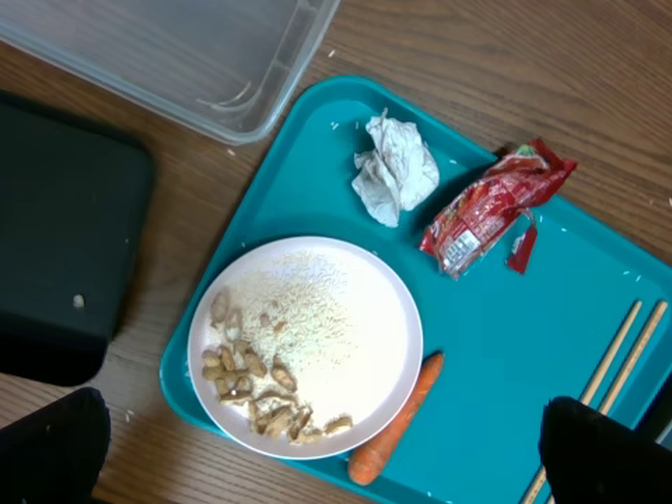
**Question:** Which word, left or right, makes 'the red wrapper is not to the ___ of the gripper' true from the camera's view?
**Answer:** left

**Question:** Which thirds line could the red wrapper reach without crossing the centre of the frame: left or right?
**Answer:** right

